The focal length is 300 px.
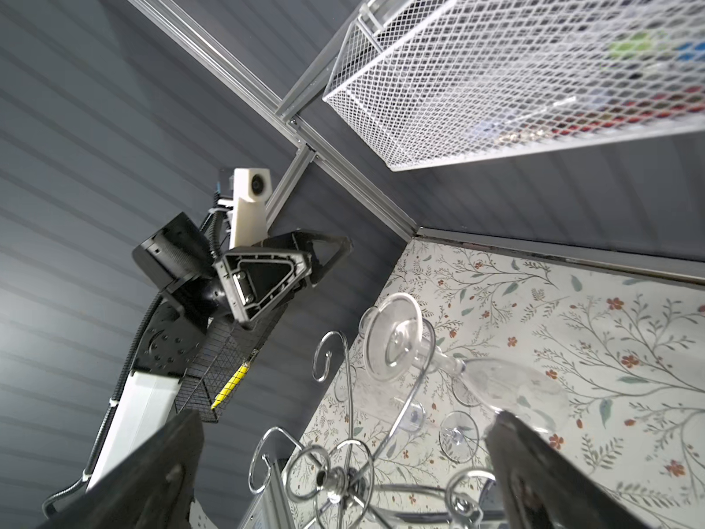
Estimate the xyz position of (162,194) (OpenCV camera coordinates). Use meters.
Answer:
(-0.409, -0.141, 0.623)

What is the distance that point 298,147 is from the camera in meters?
0.731

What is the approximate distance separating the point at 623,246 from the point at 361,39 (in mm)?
468

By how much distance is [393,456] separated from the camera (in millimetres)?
572

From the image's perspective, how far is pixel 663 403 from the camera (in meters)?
0.345

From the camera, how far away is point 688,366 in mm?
344

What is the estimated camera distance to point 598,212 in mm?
423

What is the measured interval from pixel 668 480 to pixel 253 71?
2.821 ft

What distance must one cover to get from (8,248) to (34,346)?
0.608 feet

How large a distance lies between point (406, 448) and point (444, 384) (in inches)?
5.23

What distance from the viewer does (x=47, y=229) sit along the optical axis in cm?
55.1

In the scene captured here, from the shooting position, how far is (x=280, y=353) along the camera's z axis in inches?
31.63

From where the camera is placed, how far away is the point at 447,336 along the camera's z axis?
0.609m

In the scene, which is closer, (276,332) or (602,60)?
(602,60)

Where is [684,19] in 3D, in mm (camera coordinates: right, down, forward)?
(154, -106, 139)

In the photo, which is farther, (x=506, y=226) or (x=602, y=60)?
(x=506, y=226)

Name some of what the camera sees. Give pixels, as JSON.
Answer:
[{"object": "rack hub", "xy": [341, 481]}, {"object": "wine glass", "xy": [391, 343]}]

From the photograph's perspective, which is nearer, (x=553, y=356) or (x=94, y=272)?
(x=553, y=356)
